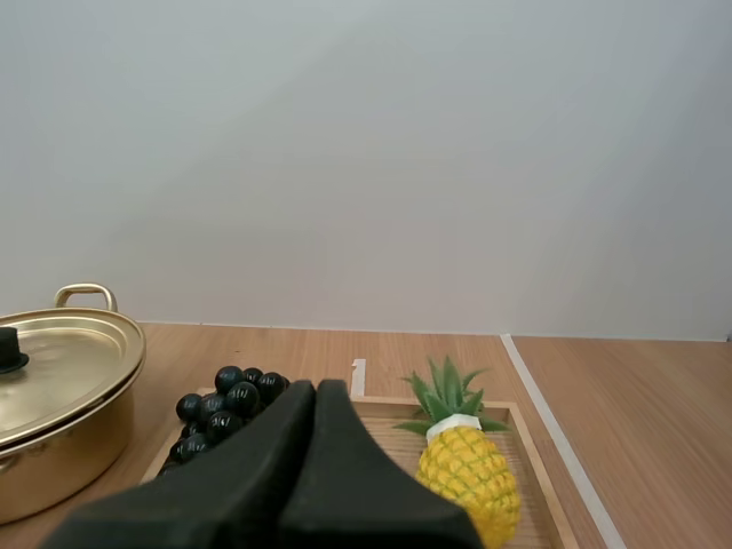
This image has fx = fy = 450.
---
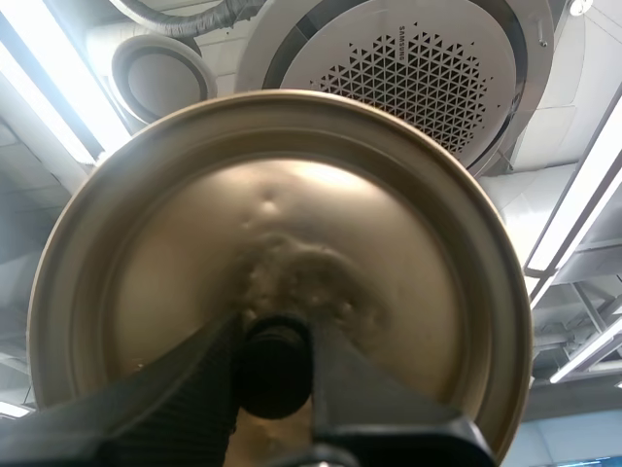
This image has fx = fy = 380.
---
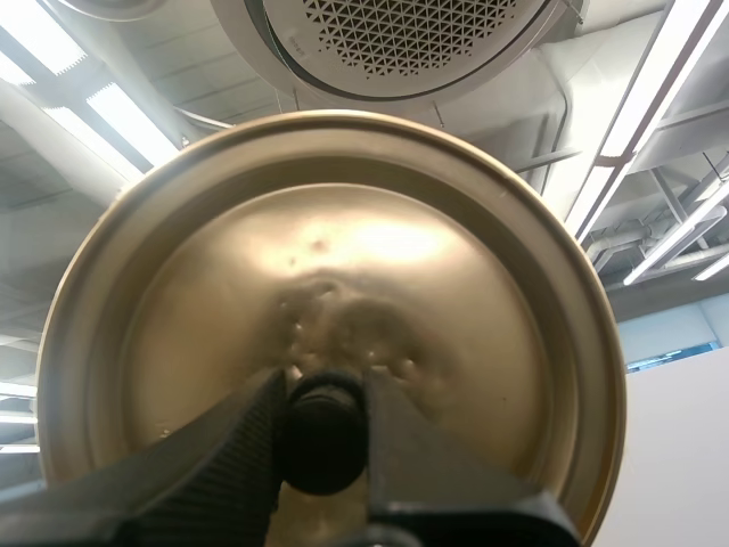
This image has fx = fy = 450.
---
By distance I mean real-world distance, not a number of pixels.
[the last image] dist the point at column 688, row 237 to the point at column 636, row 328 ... 109.4 cm.
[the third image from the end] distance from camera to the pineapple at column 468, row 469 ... 24.0 cm.
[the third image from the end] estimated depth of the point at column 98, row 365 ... 31.2 cm.
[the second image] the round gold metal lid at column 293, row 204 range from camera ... 14.5 cm.
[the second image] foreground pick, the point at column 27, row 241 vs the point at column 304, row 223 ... The point at column 304, row 223.
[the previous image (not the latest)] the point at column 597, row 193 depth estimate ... 149.0 cm.
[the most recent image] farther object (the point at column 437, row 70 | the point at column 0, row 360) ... The point at column 0, row 360.
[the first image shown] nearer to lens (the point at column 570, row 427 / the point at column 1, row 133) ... The point at column 570, row 427.
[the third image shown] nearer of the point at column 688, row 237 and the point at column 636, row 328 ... The point at column 688, row 237.
